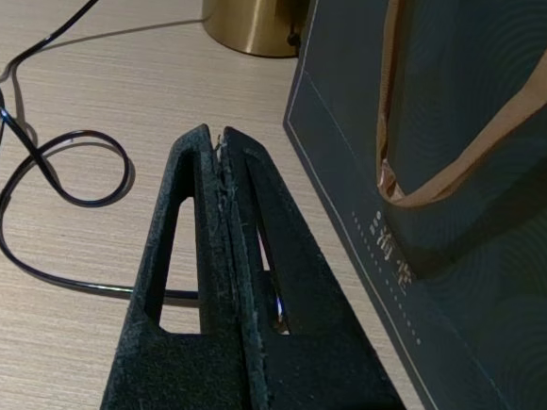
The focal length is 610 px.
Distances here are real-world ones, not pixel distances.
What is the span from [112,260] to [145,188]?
6.5cm

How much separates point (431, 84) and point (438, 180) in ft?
0.212

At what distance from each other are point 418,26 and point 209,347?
0.244m

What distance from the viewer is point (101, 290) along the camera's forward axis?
34.5 cm

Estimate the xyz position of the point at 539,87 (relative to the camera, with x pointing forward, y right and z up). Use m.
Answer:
(0.188, 0.074, 0.034)

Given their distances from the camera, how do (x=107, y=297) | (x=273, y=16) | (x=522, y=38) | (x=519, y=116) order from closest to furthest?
(x=519, y=116) → (x=522, y=38) → (x=107, y=297) → (x=273, y=16)

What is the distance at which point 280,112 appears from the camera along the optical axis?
0.488 m

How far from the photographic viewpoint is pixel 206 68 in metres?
0.516

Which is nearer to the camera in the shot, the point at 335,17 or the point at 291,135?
the point at 335,17

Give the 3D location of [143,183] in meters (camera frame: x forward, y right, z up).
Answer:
(0.410, -0.090, 0.015)

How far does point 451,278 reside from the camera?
30.1cm

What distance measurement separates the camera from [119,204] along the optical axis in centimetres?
39.4

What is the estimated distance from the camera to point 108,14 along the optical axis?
55.7cm

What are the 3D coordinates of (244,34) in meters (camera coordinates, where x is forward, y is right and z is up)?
(0.531, -0.027, 0.150)

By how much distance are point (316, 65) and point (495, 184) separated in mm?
170

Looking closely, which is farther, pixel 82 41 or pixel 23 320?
pixel 82 41

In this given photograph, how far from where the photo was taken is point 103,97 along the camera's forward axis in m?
0.467

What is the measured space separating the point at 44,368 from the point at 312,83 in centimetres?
24.0

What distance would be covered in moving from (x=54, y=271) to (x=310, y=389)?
303mm

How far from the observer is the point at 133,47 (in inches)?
20.63

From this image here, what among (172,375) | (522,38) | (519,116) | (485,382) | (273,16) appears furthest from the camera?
(273,16)

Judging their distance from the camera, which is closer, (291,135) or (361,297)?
(361,297)

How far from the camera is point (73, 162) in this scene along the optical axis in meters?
0.414
